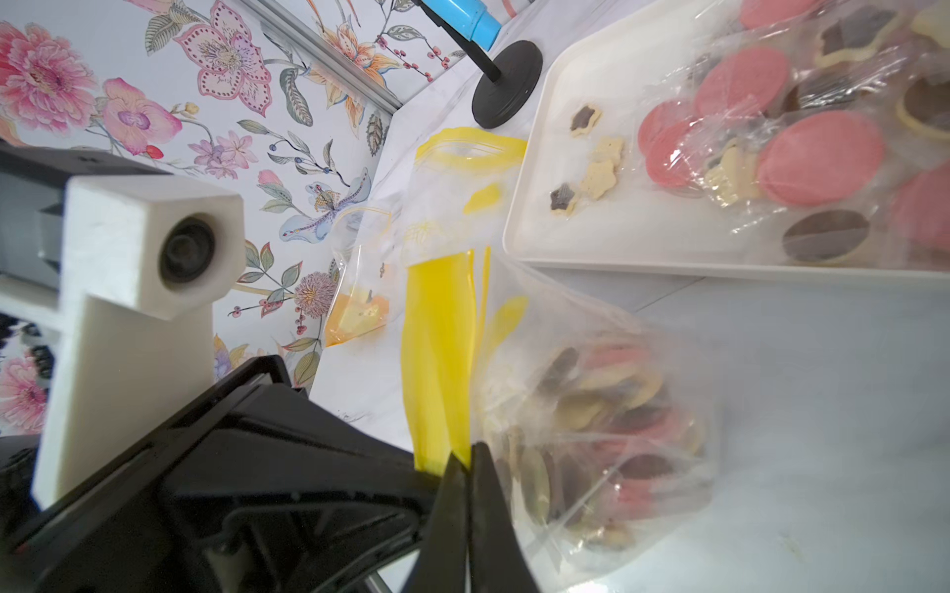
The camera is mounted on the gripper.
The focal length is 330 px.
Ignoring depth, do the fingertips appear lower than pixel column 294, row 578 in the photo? No.
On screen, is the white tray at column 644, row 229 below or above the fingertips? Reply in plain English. In the shot, the white tray at column 644, row 229 is above the fingertips.
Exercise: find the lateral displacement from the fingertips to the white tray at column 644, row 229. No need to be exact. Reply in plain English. The side offset from the fingertips to the white tray at column 644, row 229 works out to 0.13 m right.
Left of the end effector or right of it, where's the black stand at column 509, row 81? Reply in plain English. The black stand at column 509, row 81 is positioned to the gripper's right.
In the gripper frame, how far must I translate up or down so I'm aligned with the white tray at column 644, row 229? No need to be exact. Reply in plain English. In the gripper frame, the white tray at column 644, row 229's up/down displacement from the approach line is 0.01 m up.
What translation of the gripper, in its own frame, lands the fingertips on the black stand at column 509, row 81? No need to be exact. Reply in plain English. In the end effector's own frame, reaching the black stand at column 509, row 81 takes a move of 0.05 m right, 0.12 m up and 0.43 m forward.
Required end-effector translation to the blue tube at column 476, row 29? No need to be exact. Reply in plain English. The TCP reaches the blue tube at column 476, row 29 after a tool-frame translation of 0.01 m right, 0.15 m up and 0.33 m forward.
